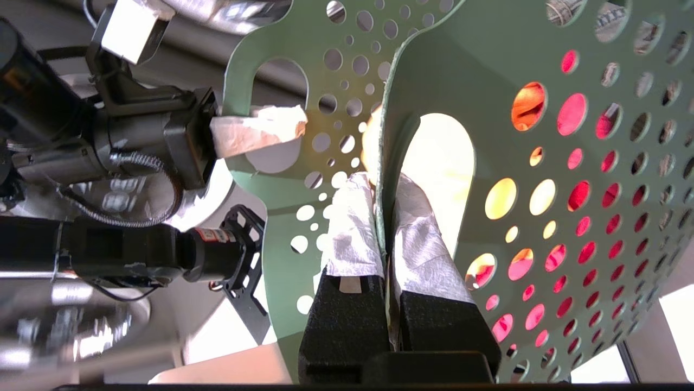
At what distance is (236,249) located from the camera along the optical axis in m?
0.600

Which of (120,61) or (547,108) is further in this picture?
(120,61)

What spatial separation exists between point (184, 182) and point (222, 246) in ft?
1.121

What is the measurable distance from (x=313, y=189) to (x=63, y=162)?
19.7cm

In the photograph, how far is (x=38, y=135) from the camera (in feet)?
0.823

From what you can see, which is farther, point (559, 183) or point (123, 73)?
point (123, 73)

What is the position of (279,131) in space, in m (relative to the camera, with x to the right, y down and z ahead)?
(-0.055, -0.052, 0.283)

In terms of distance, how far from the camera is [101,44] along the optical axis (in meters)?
0.242

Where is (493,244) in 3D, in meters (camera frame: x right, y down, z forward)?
(0.073, 0.025, 0.174)

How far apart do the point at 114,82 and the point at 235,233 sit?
399 mm

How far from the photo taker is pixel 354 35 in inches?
11.14

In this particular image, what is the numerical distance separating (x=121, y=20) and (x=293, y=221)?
0.628 ft

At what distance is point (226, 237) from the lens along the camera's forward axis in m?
0.607

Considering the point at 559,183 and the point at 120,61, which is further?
the point at 120,61

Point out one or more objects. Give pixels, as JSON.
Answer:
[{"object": "basket", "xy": [449, 64]}]

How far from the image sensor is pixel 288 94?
3.128 ft

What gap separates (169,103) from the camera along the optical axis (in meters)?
0.264

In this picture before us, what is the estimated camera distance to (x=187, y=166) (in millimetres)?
261
